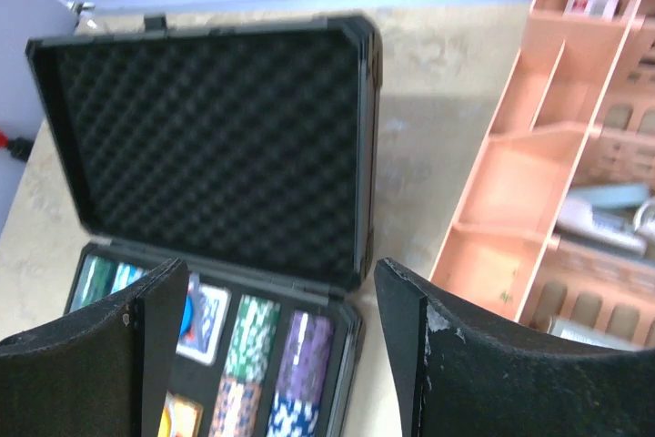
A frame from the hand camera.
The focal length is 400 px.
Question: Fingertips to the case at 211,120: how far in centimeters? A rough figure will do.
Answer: 22 centimetres away.

